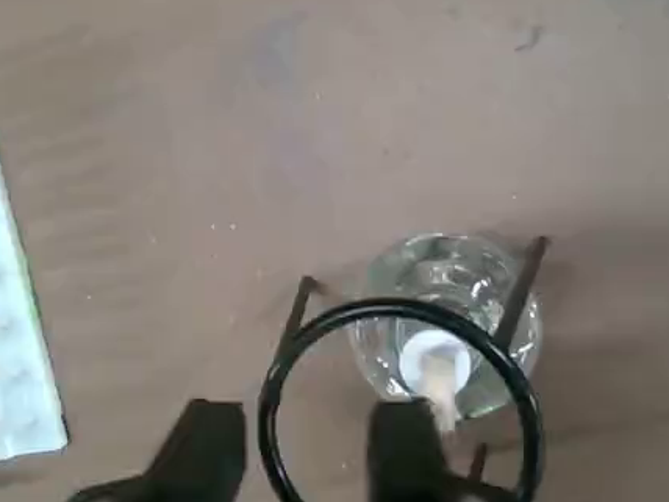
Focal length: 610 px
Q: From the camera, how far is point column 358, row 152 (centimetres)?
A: 28.7 cm
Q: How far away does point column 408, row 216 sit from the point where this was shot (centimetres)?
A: 28.5 cm
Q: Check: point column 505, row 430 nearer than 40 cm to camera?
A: yes
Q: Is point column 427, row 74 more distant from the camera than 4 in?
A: yes
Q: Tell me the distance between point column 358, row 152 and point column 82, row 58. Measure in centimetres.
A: 15.5 cm
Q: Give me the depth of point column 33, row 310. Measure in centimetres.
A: 34.0 cm
